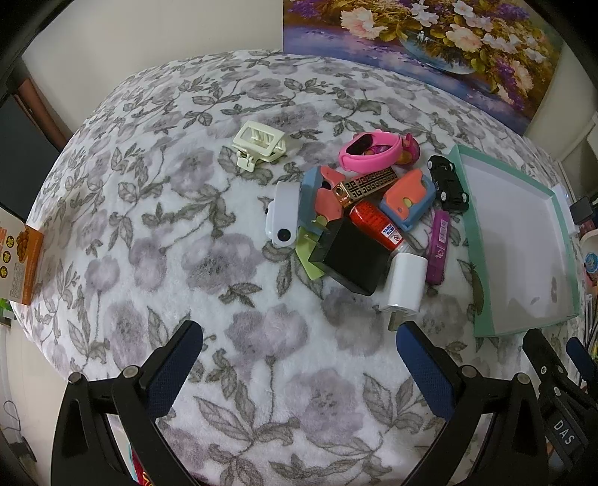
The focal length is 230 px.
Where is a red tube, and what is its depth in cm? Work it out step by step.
Pixel: (377, 226)
Edges: (354, 205), (399, 246)
Size in pixels = √((399 - 354)² + (246 - 205)²) = 61 px
Actual size ≈ 5.3 cm
Depth = focal length × actual size / size in pixels = 230 × 5.3 / 61 = 20.0 cm
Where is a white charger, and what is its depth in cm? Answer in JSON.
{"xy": [405, 286], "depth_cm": 15.4}
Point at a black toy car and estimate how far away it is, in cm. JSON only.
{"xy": [446, 183], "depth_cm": 20.1}
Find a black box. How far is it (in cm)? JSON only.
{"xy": [353, 258], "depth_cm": 16.3}
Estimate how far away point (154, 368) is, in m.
0.065
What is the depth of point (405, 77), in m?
0.314
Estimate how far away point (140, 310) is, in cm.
18.4
